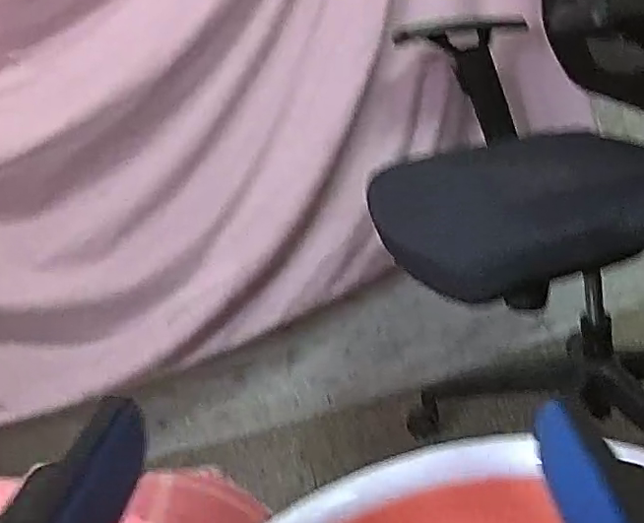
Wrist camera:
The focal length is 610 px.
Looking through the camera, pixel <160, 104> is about 96.4 cm away.
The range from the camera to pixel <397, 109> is 100.4 cm.
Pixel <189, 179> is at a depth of 100.4 cm.
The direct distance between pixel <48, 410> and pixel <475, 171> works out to 87.1 cm.
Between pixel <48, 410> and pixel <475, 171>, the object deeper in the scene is pixel <48, 410>.
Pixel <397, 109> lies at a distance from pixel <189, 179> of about 37.3 cm.
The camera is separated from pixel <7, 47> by 91.0 cm.
